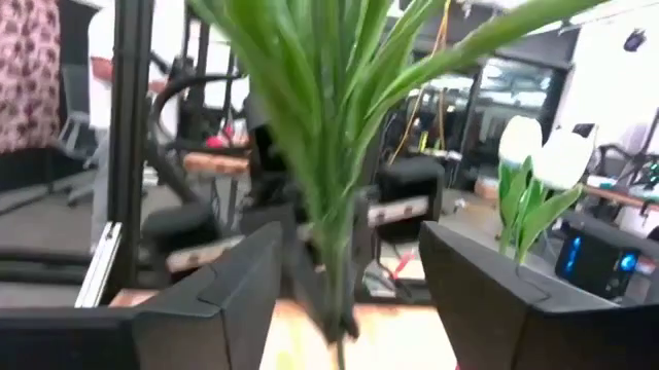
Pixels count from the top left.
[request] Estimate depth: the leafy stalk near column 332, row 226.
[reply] 5.1 inches.
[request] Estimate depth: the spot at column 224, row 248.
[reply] 8.0 inches.
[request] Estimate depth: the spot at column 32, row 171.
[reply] 122.0 inches.
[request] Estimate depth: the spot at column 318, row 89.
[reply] 4.4 inches.
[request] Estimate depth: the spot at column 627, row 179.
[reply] 122.1 inches.
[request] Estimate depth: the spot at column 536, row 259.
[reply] 133.5 inches.
